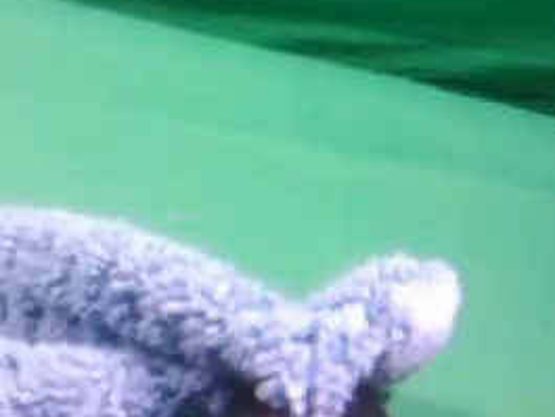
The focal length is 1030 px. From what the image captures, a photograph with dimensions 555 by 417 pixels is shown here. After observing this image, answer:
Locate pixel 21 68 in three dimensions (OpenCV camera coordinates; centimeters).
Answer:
(-12.4, -6.8, 50.5)

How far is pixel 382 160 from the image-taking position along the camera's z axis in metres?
0.499

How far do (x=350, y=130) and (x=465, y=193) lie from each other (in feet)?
0.208

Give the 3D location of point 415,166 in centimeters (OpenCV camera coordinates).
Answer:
(6.7, -2.0, 49.9)

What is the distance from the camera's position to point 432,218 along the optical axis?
48.7 cm

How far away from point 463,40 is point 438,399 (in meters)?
0.189

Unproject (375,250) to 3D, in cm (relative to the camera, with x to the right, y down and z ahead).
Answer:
(4.5, 1.9, 47.7)

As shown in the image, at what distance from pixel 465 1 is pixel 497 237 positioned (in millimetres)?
117

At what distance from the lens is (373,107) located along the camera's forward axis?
1.679 ft

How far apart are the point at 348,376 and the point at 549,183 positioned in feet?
1.338

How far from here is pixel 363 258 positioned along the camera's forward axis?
47.4 centimetres

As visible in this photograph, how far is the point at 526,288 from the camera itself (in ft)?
1.558

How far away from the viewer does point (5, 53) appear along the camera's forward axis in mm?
508

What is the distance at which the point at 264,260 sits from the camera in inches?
18.49

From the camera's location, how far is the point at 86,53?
0.512 m

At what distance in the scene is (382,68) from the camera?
1.836 ft

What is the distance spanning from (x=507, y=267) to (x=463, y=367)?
0.054 m
